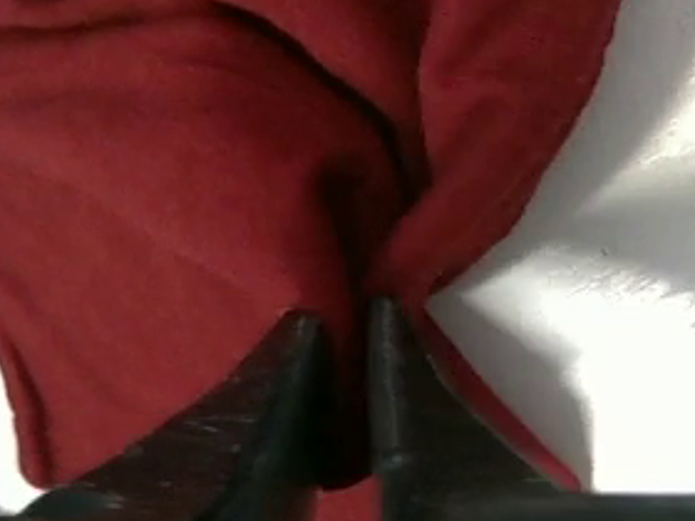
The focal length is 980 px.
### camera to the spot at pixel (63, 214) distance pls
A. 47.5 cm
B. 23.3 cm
B. 23.3 cm

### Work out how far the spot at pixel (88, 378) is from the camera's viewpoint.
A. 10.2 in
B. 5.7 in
A. 10.2 in

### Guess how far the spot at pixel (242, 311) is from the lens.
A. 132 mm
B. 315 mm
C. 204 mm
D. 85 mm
C. 204 mm

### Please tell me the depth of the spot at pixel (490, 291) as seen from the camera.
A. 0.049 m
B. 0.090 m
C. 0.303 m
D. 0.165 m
D. 0.165 m

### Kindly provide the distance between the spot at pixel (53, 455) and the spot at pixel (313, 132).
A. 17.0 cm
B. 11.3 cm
A. 17.0 cm

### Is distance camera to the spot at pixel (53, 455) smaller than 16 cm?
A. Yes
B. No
B. No

